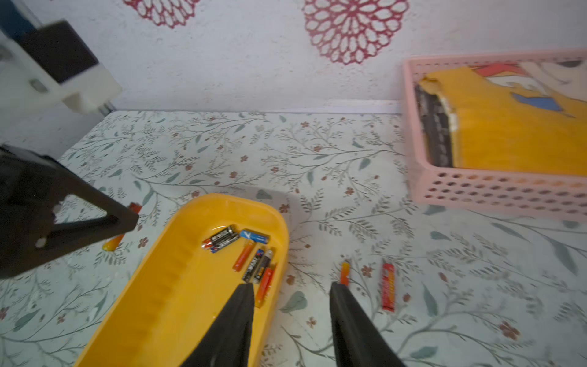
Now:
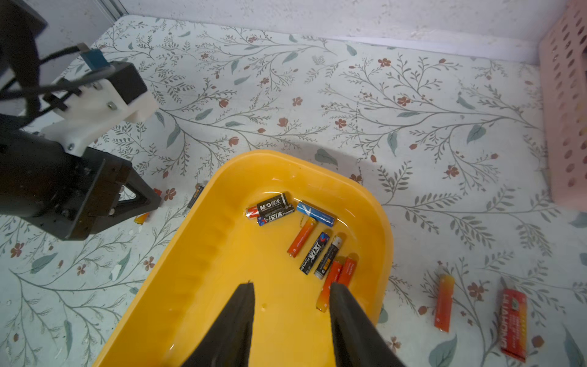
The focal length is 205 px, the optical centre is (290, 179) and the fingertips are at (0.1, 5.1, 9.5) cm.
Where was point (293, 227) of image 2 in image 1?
[237, 249]
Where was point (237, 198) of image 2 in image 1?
[195, 235]
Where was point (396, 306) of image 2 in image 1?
[313, 294]
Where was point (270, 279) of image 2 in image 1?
[219, 292]
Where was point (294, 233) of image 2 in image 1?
[238, 253]
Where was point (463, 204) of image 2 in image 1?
[357, 212]
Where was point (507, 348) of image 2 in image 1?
[383, 304]
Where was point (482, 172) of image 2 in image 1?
[369, 188]
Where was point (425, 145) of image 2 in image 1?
[331, 176]
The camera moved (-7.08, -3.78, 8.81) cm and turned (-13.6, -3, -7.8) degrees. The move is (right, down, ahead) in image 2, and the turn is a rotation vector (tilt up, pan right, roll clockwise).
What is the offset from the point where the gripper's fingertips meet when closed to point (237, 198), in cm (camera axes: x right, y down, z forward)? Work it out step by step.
Match in image 1: (195, 235)
Lens distortion: small
With the camera's turn undone = (195, 235) rotated by (13.6, 3, 7.8) degrees = (207, 173)
Parallax in x = 207 − 237 = -30 px
Pixels from centre = 207 − 290 = -83 px
Depth = (focal length × move right − pixels from centre × move ahead) / parallax = (205 × (-7.08) − (-83) × 8.81) / (-30) = (-1451.4 − (-731.23)) / (-30) = -720.17 / (-30) = 24.0 cm
Right of the camera = (x − centre x) × depth / focal length = (237 − 290) × 24.0 / 205 = -6.2 cm
Down from the camera = (y − centre y) × depth / focal length = (198 − 179) × 24.0 / 205 = 2.2 cm
Offset = (right, down, depth) − fingertips = (-6.2, 2.2, 24.0) − (0.1, 5.1, 9.5) = (-6.3, -2.9, 14.5) cm
Between the fingers? no
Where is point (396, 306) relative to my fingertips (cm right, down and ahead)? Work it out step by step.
Match in image 1: (313, 294)
Lens distortion: small
With the camera's turn undone = (313, 294) rotated by (13.6, 3, 7.8) degrees = (310, 240)
Parallax in x = 310 − 396 = -86 px
Pixels from centre = 310 − 290 = 20 px
Depth = (focal length × move right − pixels from centre × move ahead) / parallax = (205 × (-7.08) − 20 × 8.81) / (-86) = (-1451.4 − 176.2) / (-86) = -1627.6 / (-86) = 18.9 cm
Right of the camera ≈ 9.7 cm
Down from the camera ≈ 10.9 cm
Offset = (right, down, depth) − fingertips = (9.7, 10.9, 18.9) − (0.1, 5.1, 9.5) = (9.6, 5.8, 9.4) cm
Between the fingers? no
